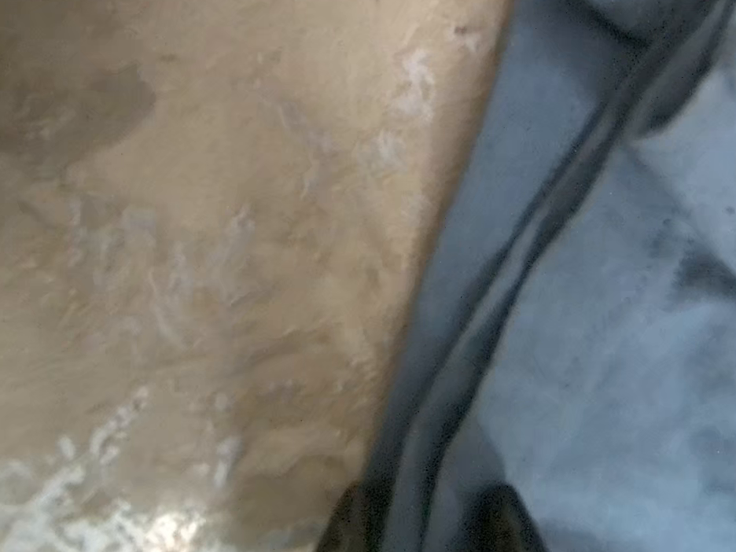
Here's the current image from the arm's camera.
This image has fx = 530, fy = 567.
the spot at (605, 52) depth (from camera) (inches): 3
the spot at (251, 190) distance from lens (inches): 4
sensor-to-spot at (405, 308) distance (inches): 4
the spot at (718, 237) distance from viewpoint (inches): 3
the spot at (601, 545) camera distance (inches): 4
